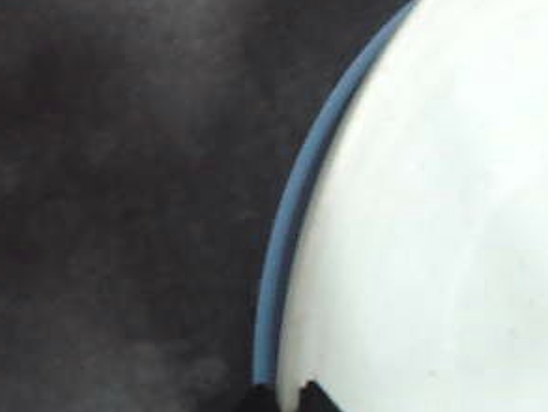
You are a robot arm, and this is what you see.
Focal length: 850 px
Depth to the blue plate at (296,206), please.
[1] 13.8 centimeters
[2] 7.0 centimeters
[1] 13.8 centimeters
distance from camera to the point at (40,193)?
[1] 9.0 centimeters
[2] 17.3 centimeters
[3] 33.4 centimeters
[2] 17.3 centimeters
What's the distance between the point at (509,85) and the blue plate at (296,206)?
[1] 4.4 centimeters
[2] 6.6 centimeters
[1] 4.4 centimeters
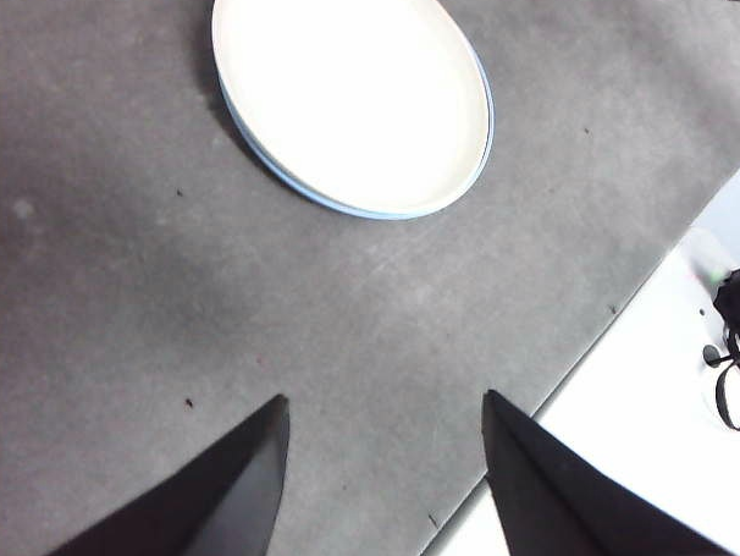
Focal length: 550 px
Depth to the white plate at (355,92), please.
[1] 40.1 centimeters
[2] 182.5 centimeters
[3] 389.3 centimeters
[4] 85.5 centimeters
[1] 40.1 centimeters
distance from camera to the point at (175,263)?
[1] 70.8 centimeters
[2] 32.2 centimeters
[2] 32.2 centimeters
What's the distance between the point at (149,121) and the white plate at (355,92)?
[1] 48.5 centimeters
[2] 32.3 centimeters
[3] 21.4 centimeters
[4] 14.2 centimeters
[4] 14.2 centimeters
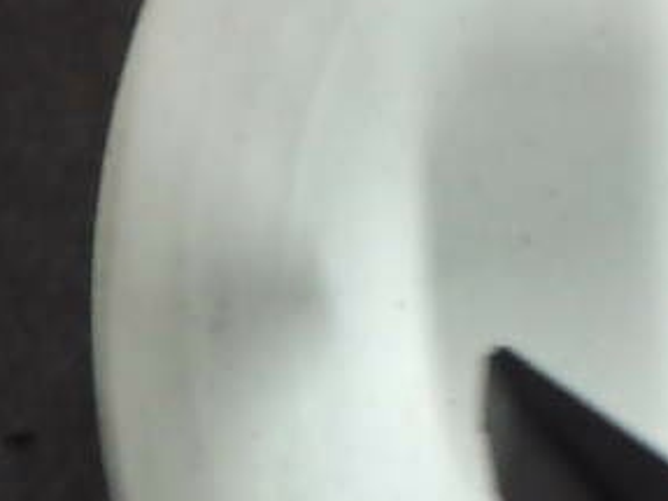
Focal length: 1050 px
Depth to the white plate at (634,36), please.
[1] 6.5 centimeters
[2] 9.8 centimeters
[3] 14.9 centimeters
[3] 14.9 centimeters
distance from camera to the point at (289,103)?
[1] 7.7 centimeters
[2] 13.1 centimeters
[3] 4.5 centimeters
[2] 13.1 centimeters
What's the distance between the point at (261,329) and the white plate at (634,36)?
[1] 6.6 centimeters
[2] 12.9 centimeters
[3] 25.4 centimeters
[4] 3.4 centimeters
[1] 6.6 centimeters
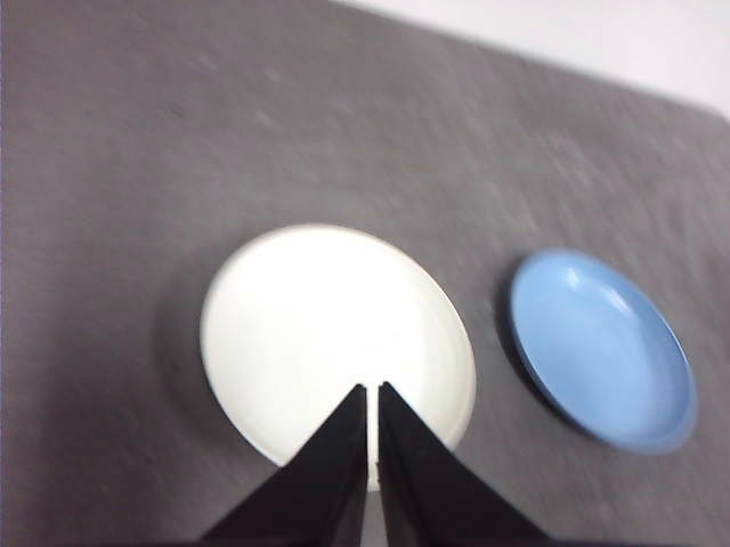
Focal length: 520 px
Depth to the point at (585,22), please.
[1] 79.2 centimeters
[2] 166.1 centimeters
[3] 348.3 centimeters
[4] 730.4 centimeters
[1] 79.2 centimeters
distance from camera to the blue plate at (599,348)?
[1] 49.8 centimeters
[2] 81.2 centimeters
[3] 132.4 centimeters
[1] 49.8 centimeters
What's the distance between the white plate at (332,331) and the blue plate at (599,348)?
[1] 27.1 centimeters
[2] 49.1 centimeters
[1] 27.1 centimeters
